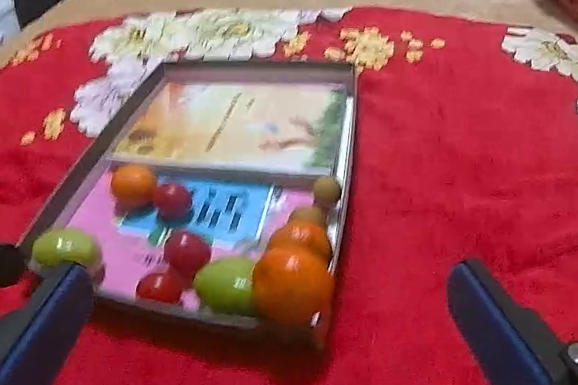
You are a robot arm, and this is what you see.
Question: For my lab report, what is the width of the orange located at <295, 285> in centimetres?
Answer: About 4.1 centimetres.

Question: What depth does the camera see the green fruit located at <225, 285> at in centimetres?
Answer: About 23.4 centimetres.

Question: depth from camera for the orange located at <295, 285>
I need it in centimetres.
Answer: About 20.0 centimetres.

